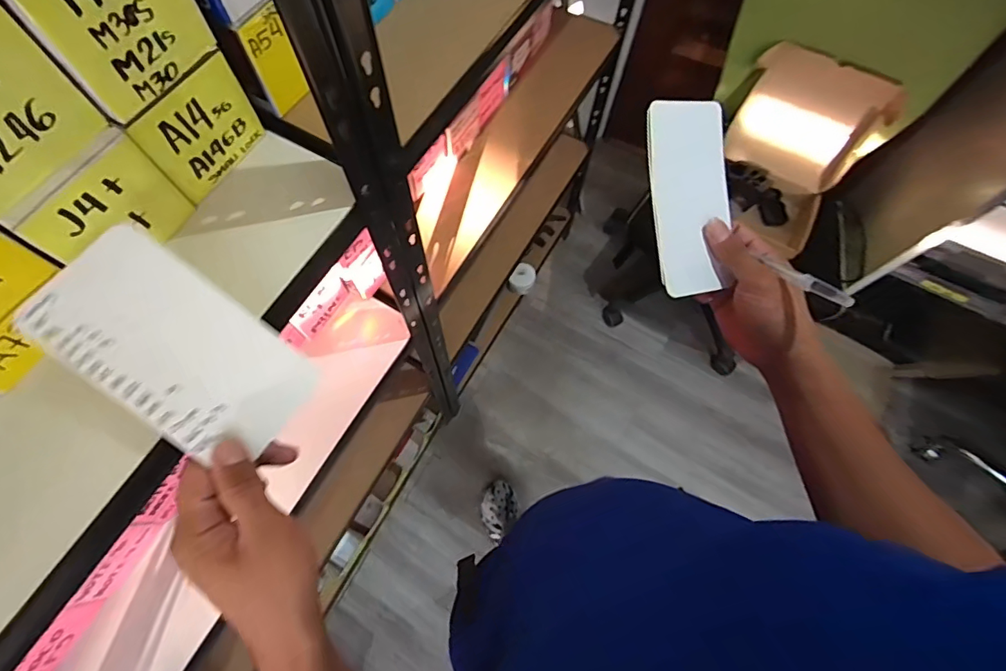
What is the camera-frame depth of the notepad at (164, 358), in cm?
30.7
